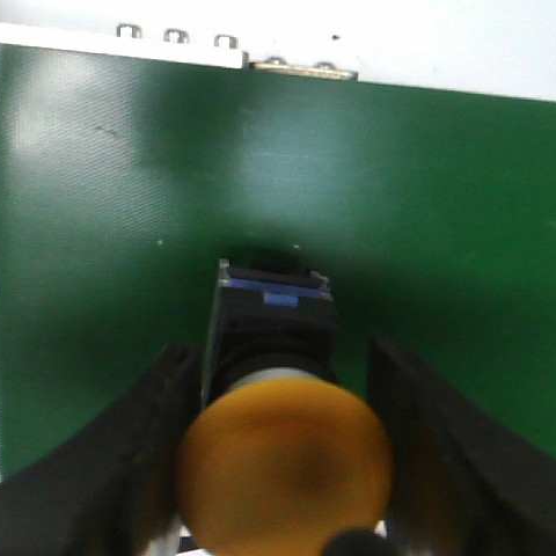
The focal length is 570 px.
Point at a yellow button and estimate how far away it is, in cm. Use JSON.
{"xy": [284, 462], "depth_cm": 9.6}
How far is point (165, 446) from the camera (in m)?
0.10
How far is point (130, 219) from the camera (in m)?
0.17
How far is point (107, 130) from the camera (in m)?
0.17
